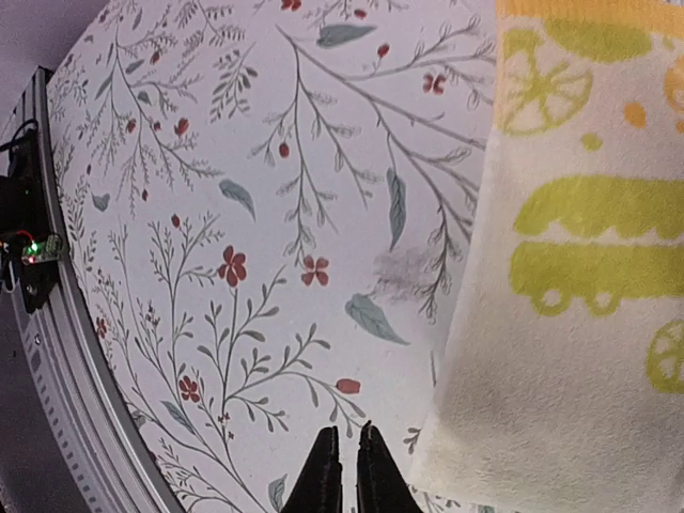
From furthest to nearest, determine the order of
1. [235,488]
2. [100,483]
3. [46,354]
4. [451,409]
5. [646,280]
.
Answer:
[46,354] > [100,483] > [235,488] > [451,409] > [646,280]

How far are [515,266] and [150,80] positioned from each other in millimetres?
261

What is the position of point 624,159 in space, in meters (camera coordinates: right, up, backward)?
(0.110, 0.037, -0.110)

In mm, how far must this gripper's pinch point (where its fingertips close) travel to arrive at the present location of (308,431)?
76

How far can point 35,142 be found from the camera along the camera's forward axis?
0.275 metres

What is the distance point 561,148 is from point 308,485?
0.141m

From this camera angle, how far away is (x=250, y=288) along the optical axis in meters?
0.175

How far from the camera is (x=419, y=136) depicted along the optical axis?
15.4cm

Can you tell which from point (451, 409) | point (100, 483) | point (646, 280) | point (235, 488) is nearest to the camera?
point (646, 280)

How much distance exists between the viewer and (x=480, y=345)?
0.454ft

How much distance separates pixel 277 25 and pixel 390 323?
0.179 metres

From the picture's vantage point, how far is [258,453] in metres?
0.168

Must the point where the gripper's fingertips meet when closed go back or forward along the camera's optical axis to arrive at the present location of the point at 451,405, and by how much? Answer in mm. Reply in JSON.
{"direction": "forward", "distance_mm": 47}

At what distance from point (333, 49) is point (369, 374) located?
162 mm

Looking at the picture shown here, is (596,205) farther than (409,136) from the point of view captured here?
No

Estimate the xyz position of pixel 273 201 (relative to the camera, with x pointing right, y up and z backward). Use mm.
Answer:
(-34, 26, -175)

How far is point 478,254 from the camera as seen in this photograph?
0.140m

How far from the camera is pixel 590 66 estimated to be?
11.7 cm

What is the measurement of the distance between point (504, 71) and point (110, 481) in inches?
14.54

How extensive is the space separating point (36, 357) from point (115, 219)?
18.2 cm

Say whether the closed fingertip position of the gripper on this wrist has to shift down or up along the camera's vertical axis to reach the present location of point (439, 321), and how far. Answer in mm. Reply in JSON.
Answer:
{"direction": "up", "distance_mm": 25}

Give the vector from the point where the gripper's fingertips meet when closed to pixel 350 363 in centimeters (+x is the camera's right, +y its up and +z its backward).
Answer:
(0.1, 0.4, -6.3)

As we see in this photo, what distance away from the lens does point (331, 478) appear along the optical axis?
7.0 centimetres

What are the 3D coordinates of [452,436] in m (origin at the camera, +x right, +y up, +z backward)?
(0.047, -0.078, -0.139)

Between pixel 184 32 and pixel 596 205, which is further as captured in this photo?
pixel 184 32

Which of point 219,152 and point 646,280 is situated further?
point 219,152

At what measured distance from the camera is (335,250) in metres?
0.162
